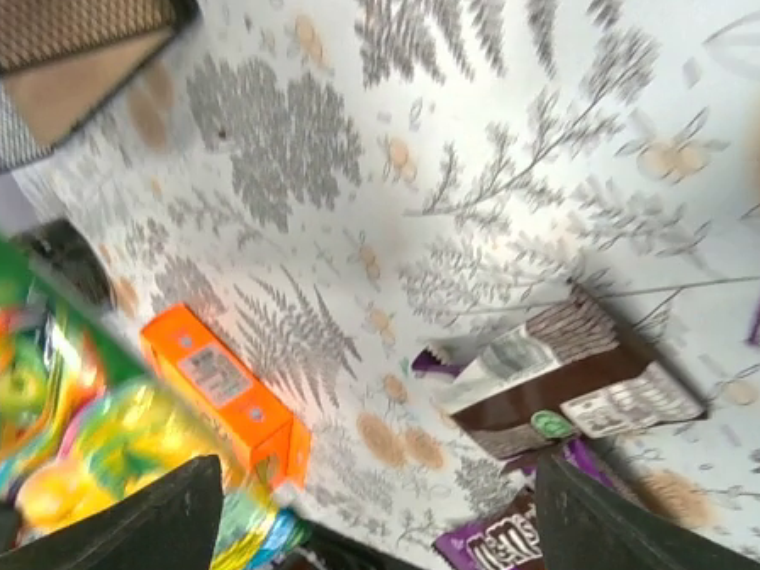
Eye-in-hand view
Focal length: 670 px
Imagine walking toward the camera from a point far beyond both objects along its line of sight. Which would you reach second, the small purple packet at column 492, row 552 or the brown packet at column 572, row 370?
the brown packet
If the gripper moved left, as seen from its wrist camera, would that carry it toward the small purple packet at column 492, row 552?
no
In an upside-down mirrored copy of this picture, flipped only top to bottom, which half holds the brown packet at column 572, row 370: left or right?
right
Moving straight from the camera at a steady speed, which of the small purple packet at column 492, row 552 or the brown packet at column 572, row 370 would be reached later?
the small purple packet
